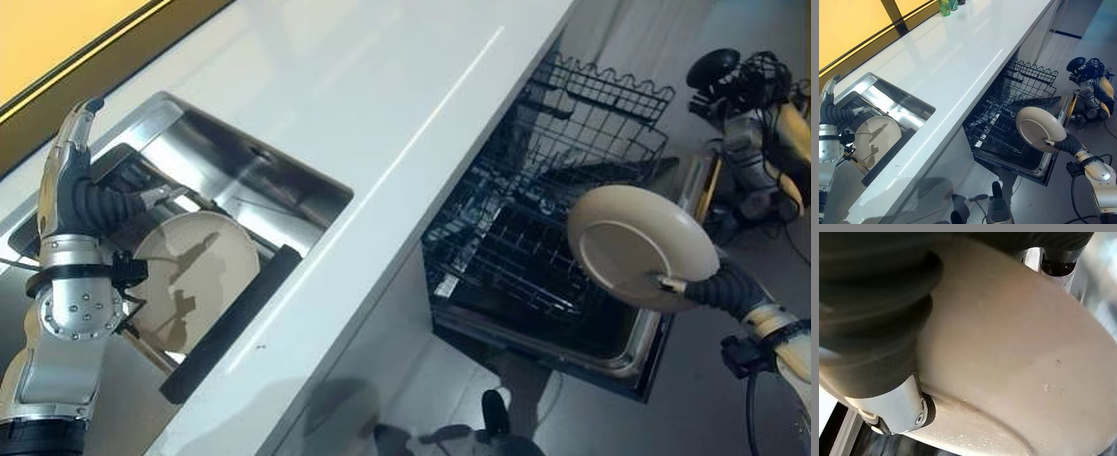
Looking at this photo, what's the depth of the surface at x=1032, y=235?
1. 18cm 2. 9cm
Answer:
2. 9cm
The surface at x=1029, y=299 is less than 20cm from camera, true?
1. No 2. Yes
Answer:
2. Yes
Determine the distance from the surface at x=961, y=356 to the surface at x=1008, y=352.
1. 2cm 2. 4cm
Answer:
1. 2cm
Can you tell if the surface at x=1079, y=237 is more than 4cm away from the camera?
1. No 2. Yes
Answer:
2. Yes
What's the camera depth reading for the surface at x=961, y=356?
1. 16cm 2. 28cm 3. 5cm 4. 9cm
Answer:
4. 9cm
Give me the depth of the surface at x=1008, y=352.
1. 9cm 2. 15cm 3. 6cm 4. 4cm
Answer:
1. 9cm
